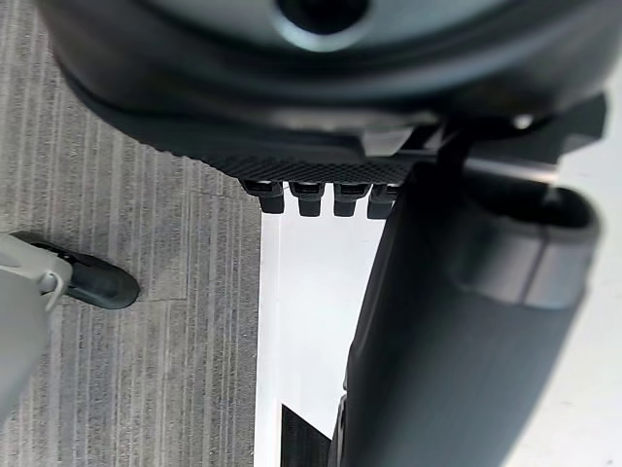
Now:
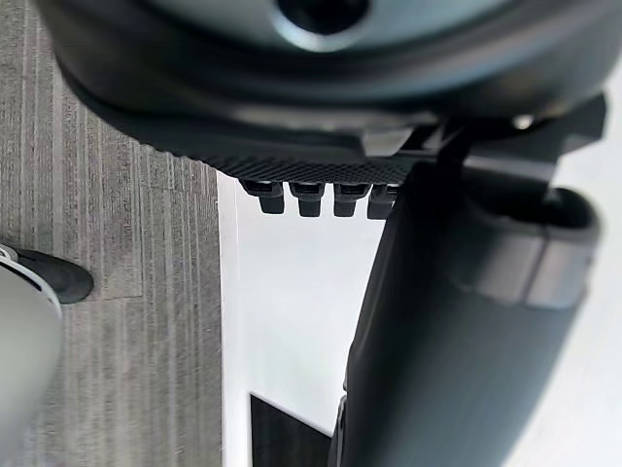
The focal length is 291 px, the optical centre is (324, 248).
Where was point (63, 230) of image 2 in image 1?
[118, 232]
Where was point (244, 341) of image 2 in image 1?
[280, 351]
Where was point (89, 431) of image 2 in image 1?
[130, 427]
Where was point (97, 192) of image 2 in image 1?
[151, 196]
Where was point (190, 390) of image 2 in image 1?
[225, 393]
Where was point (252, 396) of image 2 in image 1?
[283, 406]
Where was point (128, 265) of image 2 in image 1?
[175, 268]
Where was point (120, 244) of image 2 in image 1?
[169, 248]
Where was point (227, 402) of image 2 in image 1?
[259, 408]
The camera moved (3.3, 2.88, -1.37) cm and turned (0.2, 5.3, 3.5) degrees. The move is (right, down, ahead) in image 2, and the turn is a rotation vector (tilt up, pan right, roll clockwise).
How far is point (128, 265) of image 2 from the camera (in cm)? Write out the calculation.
Same point in image 1: (175, 268)
Lens distortion: small
Without the rotation = (175, 268) rotated by (-0.2, -5.3, -3.5) degrees = (141, 281)
Disparity in y = 281 − 265 = 16 px
Pixels from centre = 281 − 248 = 33 px
Depth = (focal length × move down − pixels from centre × move ahead) ÷ disparity = (291 × 2.88 − 33 × (-1.37)) ÷ 16 = (838.08 − (-45.21)) ÷ 16 = 883.29 ÷ 16 = 55.2 cm
